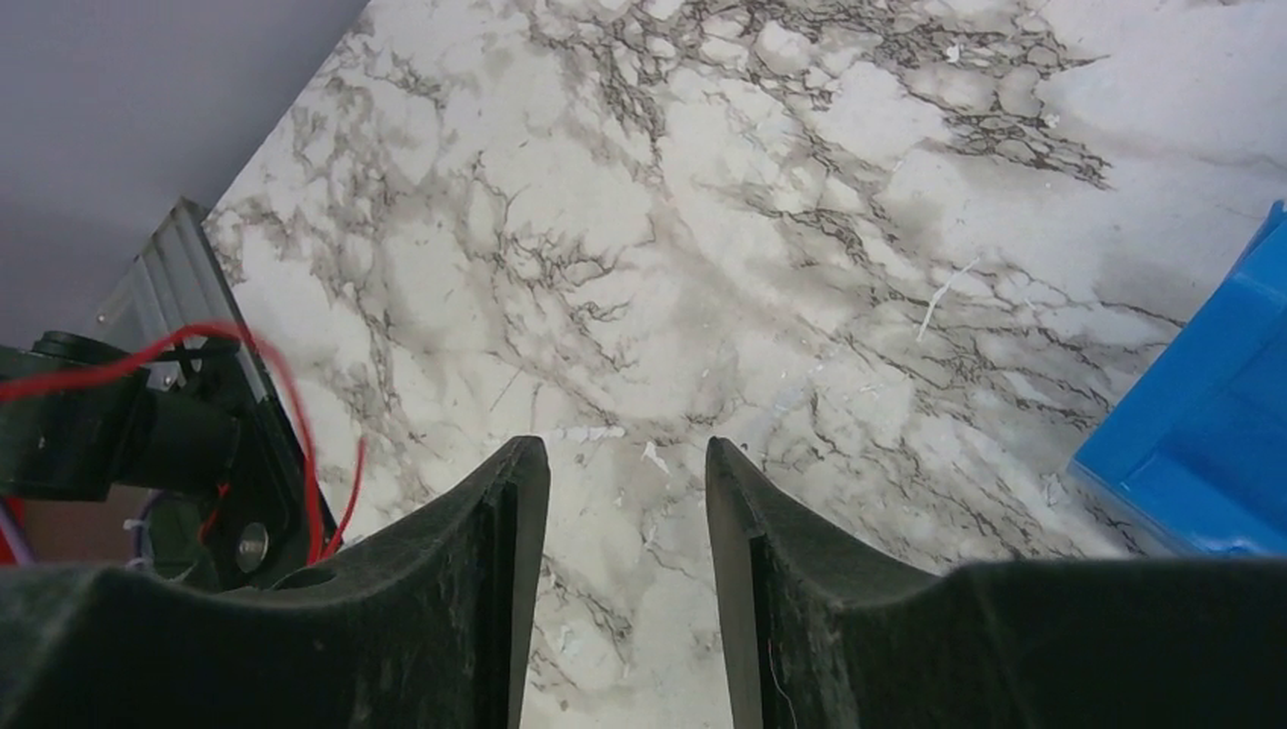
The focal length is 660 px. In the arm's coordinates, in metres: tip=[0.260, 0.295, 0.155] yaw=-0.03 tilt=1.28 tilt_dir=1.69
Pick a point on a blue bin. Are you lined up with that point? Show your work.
Blue bin: pixel (1181, 456)
Where the gripper would land if it went straight down: (792, 528)
Offset right in the picture: about 0.120 m
Offset up in the picture: about 0.004 m
Picture right, in the arm's axes = (cos(yaw), sin(yaw)) = (cos(-0.03), sin(-0.03)) = (1.000, -0.030)
Picture up, in the arm's axes = (-sin(yaw), cos(yaw)) = (0.030, 1.000)
Move = offset right * picture right + offset up * picture up = 0.120 * (1.000, -0.030) + 0.004 * (0.030, 1.000) = (0.120, 0.000) m
Target = tip + move = (0.260, 0.295) + (0.120, 0.000) = (0.380, 0.295) m
Distance to move = sqrt(0.120^2 + 0.000^2) = 0.120 m
Lined up (within 0.02 m)? 0.120 >= 0.02, so no
